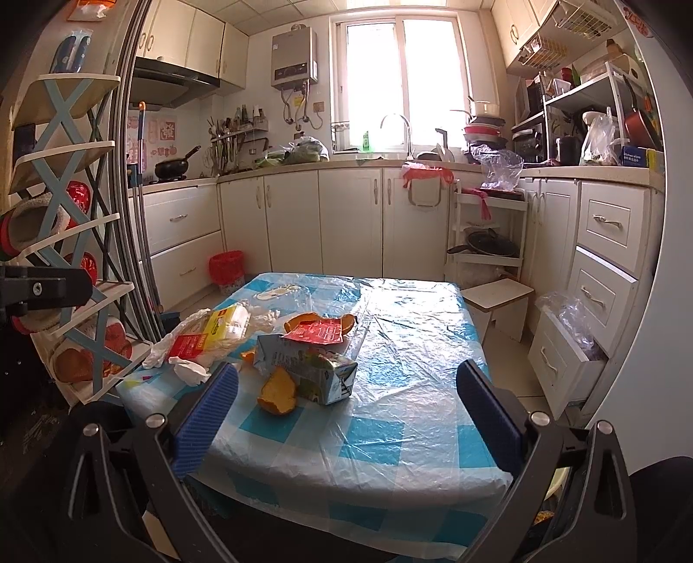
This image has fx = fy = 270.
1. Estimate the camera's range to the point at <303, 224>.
158 cm
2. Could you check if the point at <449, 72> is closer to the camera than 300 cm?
yes
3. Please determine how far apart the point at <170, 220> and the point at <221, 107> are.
139 cm
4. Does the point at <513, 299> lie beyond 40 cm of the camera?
yes
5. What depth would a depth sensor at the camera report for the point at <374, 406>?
27 cm
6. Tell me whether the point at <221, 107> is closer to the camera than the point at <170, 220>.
no
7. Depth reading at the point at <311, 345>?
28 cm
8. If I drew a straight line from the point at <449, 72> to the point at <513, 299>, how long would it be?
181 cm
